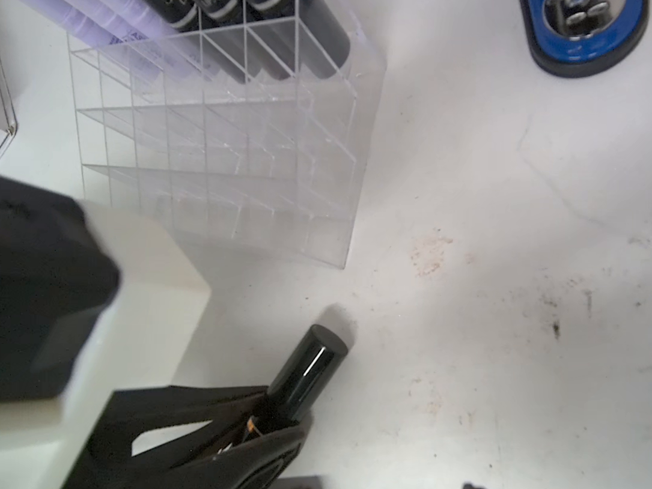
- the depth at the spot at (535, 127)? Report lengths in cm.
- 15.6cm.
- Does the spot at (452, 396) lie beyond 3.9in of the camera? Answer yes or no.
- Yes.
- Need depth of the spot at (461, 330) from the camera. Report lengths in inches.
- 6.1in.
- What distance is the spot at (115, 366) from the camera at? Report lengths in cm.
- 8.4cm.
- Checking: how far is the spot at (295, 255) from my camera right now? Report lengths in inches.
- 8.1in.
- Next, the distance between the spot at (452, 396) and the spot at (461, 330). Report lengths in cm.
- 2.5cm.
